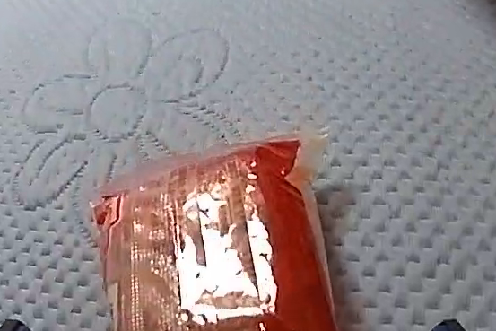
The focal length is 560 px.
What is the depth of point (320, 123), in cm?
17.4
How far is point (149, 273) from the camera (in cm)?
12.2
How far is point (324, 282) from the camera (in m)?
0.116
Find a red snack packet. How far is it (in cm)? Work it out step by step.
Location: (210, 247)
Edges: (111, 303), (323, 261)
Apparent span = √((323 − 111)² + (303 − 261)²) = 216 px
Physical span ≈ 4.8 cm
Depth = focal length × physical span ÷ apparent span = 560 × 4.8 ÷ 216 = 12.4 cm
